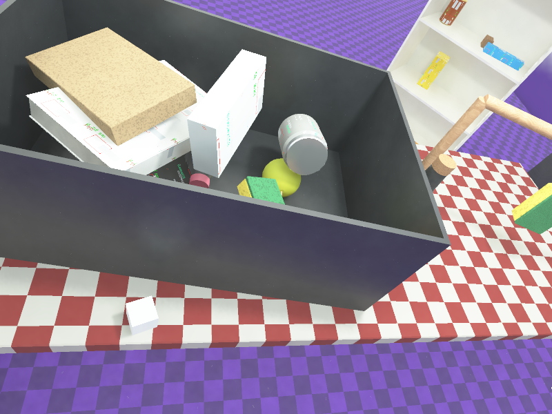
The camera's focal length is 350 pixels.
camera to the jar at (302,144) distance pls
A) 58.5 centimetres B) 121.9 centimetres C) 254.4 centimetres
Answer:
A)
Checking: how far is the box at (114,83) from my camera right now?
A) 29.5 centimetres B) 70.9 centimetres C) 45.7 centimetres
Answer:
C)
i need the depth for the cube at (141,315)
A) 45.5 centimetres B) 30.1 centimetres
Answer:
A)
